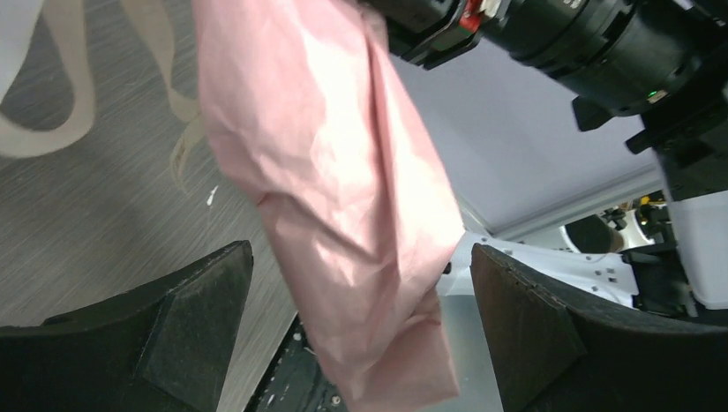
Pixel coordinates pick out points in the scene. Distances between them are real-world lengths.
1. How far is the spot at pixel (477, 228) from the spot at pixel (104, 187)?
roughly 60.2 centimeters
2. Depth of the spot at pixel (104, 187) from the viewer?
roughly 35.2 centimeters
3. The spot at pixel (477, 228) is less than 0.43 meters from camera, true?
no
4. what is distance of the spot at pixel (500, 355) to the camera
roughly 11.8 centimeters
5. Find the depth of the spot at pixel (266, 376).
roughly 37.9 centimeters
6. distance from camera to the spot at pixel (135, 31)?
roughly 43.7 centimeters
